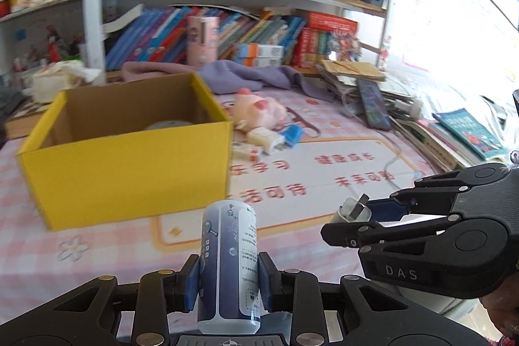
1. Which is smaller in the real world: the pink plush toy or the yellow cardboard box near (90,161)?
The pink plush toy.
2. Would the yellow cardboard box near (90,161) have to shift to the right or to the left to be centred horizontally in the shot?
Right.
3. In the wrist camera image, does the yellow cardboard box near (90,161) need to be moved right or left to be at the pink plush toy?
Right.
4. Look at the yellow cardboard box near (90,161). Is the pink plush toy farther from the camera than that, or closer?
Farther.
